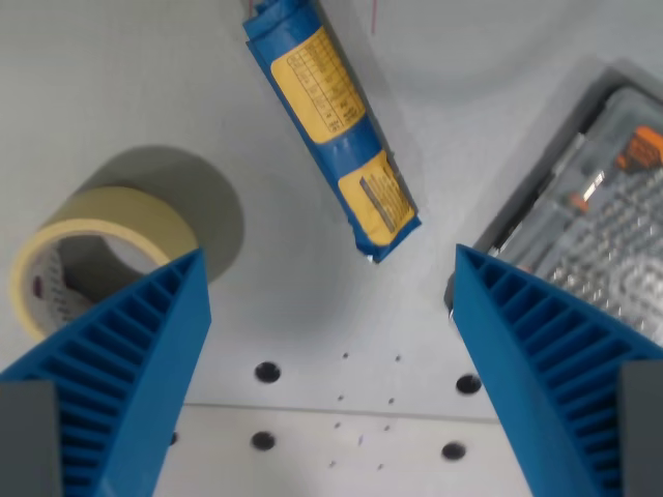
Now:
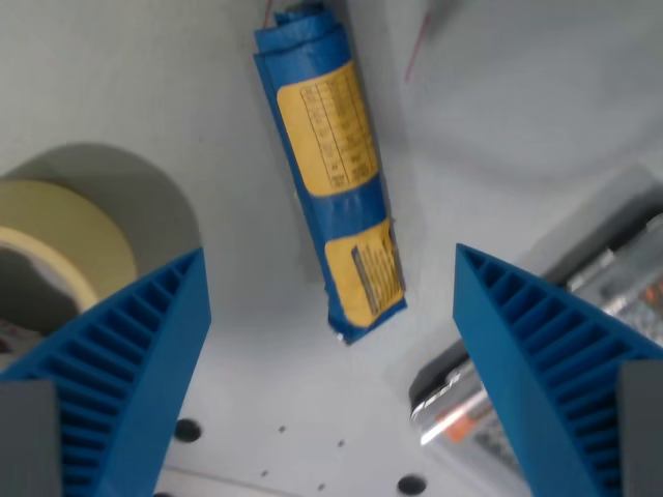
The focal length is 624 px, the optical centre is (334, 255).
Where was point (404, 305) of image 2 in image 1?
[418, 223]
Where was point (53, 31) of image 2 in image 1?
[93, 64]
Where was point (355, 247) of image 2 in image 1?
[362, 178]
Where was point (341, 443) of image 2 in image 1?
[398, 358]
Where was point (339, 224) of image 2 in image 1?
[344, 162]
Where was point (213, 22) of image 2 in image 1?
[211, 26]
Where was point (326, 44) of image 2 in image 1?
[298, 17]
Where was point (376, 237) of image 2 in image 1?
[377, 166]
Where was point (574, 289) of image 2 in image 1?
[558, 175]
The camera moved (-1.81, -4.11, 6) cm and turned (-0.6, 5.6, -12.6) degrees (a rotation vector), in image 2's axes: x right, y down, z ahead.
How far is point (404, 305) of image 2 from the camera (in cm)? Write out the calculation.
Match in image 1: (418, 223)
Lens distortion: small
Corrected for the turn = (418, 223) rotated by (0.6, -5.6, 12.6) degrees = (363, 229)
Disparity in y = 229 − 305 = -76 px
Pixels from centre = 229 − 255 = -26 px
Depth = (focal length × move down − pixels from centre × move ahead) ÷ disparity = (624 × (-4.11) − (-26) × 6) ÷ (-76) = (-2564.64 − (-156)) ÷ (-76) = -2408.64 ÷ (-76) = 31.7 cm
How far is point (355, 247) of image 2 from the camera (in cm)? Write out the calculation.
Match in image 1: (362, 178)
Lens distortion: small
Corrected for the turn = (362, 178) rotated by (0.6, -5.6, 12.6) degrees = (318, 173)
Disparity in y = 173 − 247 = -74 px
Pixels from centre = 173 − 255 = -82 px
Depth = (focal length × move down − pixels from centre × move ahead) ÷ disparity = (624 × (-4.11) − (-82) × 6) ÷ (-74) = (-2564.64 − (-492)) ÷ (-74) = -2072.64 ÷ (-74) = 28.0 cm
